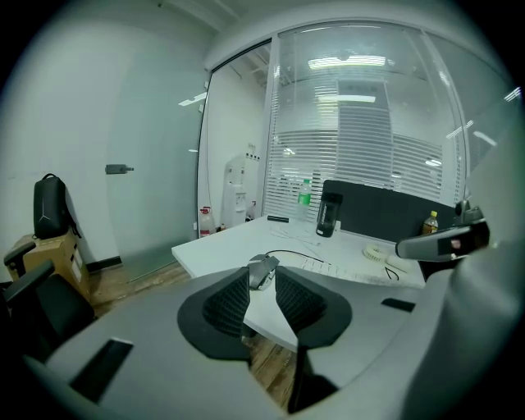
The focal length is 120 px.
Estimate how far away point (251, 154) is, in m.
2.42
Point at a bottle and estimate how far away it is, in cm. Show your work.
Pixel: (305, 193)
Edge pixels: (302, 220), (306, 179)
Size in pixels = √((306 - 302)² + (220 - 179)²) = 41 px
Physical size ≈ 21.3 cm
Distance from the camera = focal length × physical size / size in pixels = 120 × 21.3 / 41 = 62.3 cm
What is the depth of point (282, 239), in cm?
45.2
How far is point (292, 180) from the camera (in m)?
0.73
